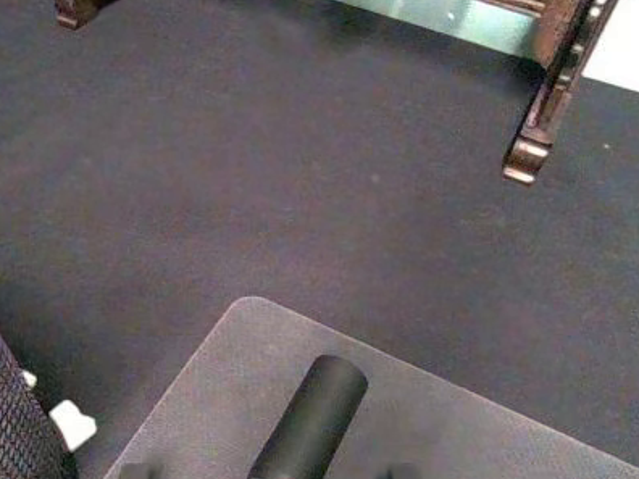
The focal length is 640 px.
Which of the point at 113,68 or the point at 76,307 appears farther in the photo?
the point at 113,68

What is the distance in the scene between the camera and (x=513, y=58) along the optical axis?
0.358m

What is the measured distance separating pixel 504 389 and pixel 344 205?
98mm

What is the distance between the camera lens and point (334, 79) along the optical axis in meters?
0.331

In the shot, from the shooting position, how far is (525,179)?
0.289 meters

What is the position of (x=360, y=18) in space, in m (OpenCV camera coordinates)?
(0.022, -0.125, 0.374)

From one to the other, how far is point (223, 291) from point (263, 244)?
0.092 feet

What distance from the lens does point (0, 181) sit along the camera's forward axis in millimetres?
260

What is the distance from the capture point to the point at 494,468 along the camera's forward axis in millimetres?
196

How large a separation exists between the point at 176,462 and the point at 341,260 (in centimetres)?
10.0

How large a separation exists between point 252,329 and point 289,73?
0.161m

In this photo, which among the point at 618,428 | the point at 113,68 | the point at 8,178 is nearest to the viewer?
the point at 618,428

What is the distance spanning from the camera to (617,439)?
209mm

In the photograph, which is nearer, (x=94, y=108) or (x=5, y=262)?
(x=5, y=262)

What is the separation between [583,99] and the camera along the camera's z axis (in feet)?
1.106

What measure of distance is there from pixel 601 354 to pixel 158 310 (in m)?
0.156

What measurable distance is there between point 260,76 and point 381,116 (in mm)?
66

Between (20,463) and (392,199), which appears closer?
(20,463)

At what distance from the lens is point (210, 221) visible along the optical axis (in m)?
0.256

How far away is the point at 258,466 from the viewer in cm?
17.3

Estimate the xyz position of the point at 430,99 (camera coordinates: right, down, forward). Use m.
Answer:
(0.053, -0.068, 0.326)

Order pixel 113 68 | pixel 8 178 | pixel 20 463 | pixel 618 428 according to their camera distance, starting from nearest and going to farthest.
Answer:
pixel 20 463 → pixel 618 428 → pixel 8 178 → pixel 113 68

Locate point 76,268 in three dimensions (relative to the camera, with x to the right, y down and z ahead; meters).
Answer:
(-0.092, 0.011, 0.232)
